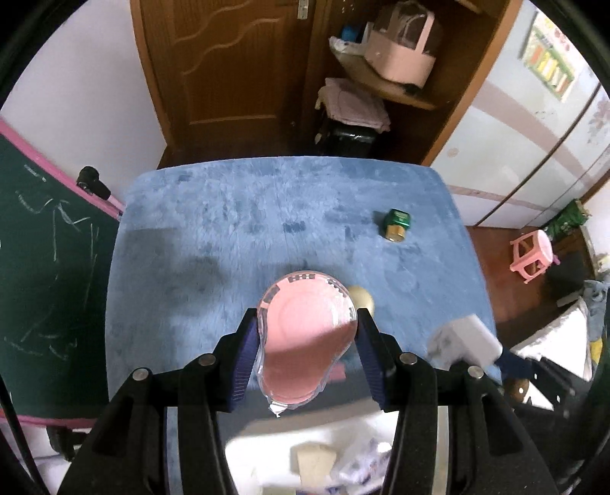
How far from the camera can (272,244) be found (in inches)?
13.14

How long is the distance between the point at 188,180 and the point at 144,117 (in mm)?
969

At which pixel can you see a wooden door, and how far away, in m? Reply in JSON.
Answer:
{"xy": [229, 69], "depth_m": 0.832}

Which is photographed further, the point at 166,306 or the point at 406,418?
the point at 166,306

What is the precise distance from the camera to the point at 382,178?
0.413m

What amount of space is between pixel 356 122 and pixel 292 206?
688 mm

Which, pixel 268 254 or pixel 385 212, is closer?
pixel 268 254

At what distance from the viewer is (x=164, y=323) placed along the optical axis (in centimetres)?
26.9

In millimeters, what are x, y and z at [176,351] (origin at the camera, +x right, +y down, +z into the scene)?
(-170, 127, 257)

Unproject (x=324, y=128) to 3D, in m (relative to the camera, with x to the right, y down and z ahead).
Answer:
(0.086, -0.589, 0.977)

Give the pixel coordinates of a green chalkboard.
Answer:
(46, 267)

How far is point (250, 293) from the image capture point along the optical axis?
0.302 metres

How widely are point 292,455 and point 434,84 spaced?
981 millimetres

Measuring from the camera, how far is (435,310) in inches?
12.56

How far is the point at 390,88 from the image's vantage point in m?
0.557

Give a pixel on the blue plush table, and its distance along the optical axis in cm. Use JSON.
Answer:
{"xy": [210, 236], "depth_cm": 32.8}

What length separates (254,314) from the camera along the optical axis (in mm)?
108

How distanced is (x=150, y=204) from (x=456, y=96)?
0.820 m

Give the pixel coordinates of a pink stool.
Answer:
(532, 255)

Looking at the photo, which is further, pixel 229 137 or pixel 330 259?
pixel 229 137

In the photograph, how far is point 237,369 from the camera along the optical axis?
0.238 ft
